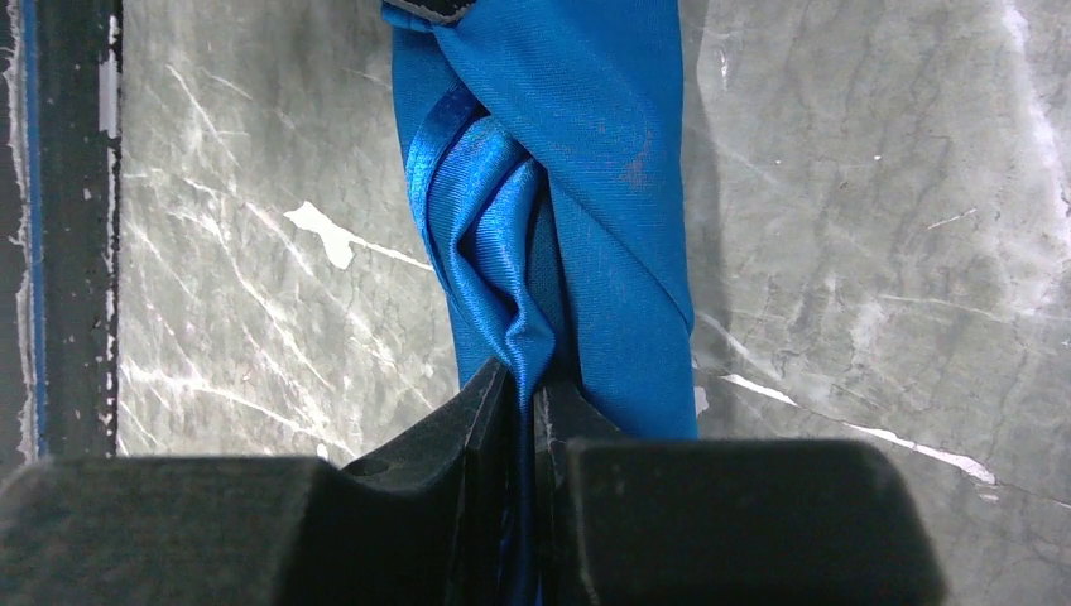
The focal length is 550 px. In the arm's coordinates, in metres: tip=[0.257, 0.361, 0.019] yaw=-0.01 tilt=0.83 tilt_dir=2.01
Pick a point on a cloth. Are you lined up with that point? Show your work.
Cloth: pixel (541, 95)
Going straight down, the gripper lands at: (540, 361)
Gap right in the picture ≈ 0.015 m
Gap up in the picture ≈ 0.067 m
Picture right, in the arm's axes = (cos(yaw), sin(yaw)) = (cos(-0.01), sin(-0.01)) = (1.000, -0.010)
Picture up, in the arm's axes = (-sin(yaw), cos(yaw)) = (0.010, 1.000)
Move = gap right × picture right + gap up × picture up = 0.015 × (1.000, -0.010) + 0.067 × (0.010, 1.000) = (0.016, 0.067) m
Target = tip + move = (0.257, 0.361) + (0.016, 0.067) = (0.273, 0.428) m
Distance to move = √(0.016² + 0.067²) = 0.069 m
Lined up (within 0.02 m)? 0.069 ≥ 0.02, so no
